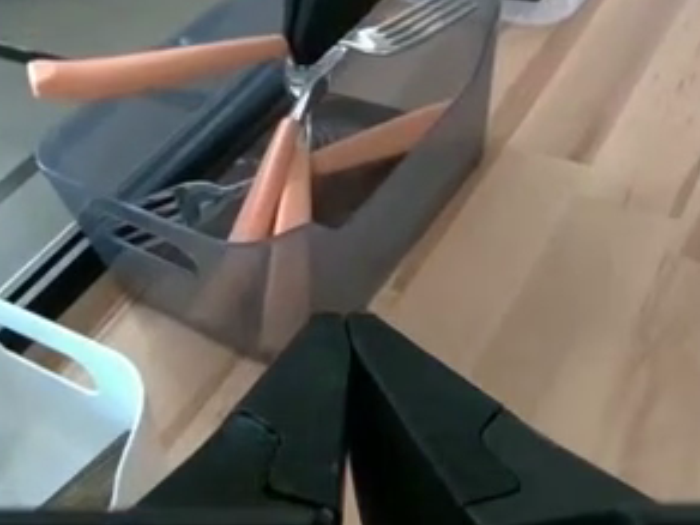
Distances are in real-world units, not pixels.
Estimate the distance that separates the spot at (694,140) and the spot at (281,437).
37.8 cm
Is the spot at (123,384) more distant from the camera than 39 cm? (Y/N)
N
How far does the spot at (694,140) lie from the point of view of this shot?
Roughly 39.6 cm from the viewpoint.
